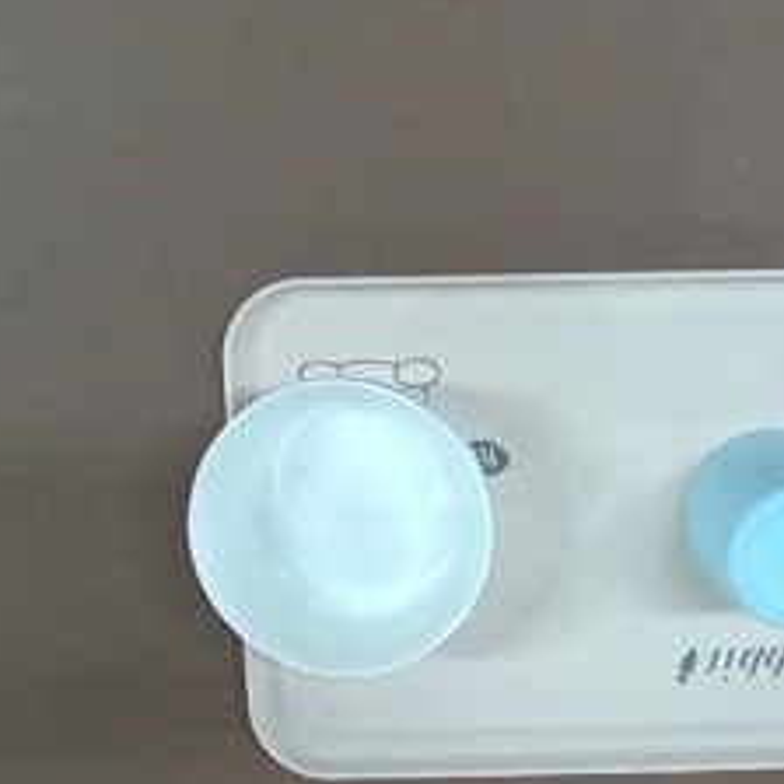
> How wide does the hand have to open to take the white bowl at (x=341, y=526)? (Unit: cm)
It's about 11.9 centimetres across.
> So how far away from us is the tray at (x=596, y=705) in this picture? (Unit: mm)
Around 607 millimetres.
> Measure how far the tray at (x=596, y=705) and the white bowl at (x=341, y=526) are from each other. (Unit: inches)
Roughly 5.5 inches.
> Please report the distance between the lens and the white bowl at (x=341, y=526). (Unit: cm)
Estimated at 57.4 centimetres.
